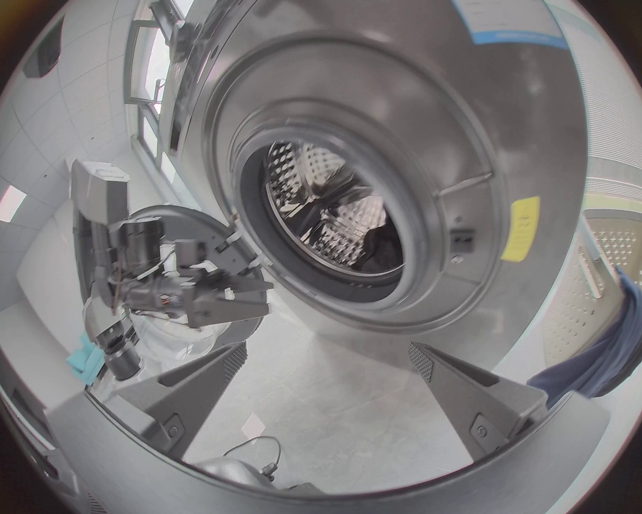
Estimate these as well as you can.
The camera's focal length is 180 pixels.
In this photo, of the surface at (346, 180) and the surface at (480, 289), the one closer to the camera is the surface at (480, 289).
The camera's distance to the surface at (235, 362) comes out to 0.080 m.
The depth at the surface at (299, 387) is 0.529 m.
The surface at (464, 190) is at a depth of 0.100 m.
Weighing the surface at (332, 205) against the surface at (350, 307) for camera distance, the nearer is the surface at (350, 307).
